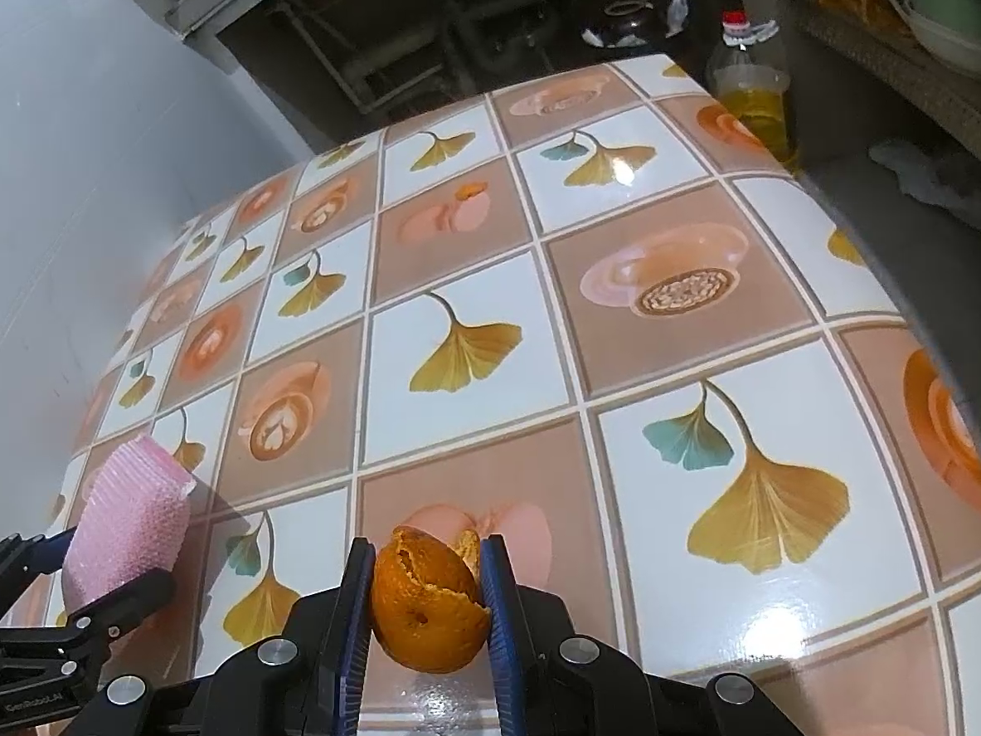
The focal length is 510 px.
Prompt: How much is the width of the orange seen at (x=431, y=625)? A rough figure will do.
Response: 3 centimetres.

